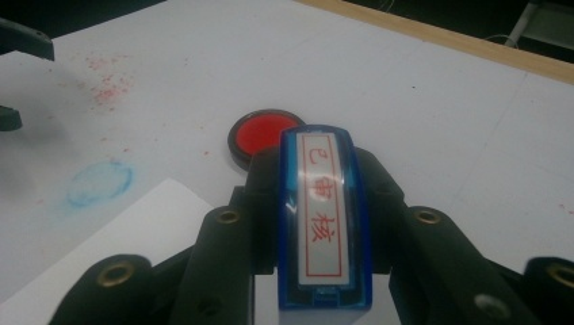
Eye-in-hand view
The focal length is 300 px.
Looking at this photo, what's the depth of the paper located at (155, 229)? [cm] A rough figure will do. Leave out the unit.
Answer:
20
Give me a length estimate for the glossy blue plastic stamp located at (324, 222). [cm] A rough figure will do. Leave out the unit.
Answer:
5
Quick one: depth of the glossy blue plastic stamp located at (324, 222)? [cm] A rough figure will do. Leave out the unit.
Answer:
8
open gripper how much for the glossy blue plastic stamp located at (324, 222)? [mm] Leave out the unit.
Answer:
23
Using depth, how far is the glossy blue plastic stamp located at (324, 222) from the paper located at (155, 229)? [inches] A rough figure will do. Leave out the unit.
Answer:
7
